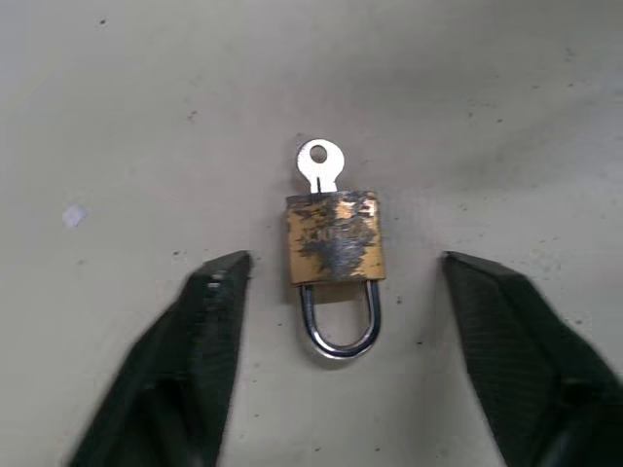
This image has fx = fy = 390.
<question>In this image, is the point at x=364, y=412 over 12 cm away from the camera? True or false?</question>
<answer>false</answer>
<question>What depth would a depth sensor at the camera report for the brass padlock at pixel x=334, y=251 in centimetres? Reply in plain English.</question>
<answer>Depth: 9.1 cm.</answer>
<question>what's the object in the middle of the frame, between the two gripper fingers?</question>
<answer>a worn brass padlock with a key in it</answer>
<question>Measured from the camera, is the key at pixel x=319, y=165 farther than the point at x=550, y=328? True or false?</question>
<answer>true</answer>
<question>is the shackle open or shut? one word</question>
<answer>shut</answer>
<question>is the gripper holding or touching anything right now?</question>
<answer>No, the fingers are open and not touching anything.</answer>
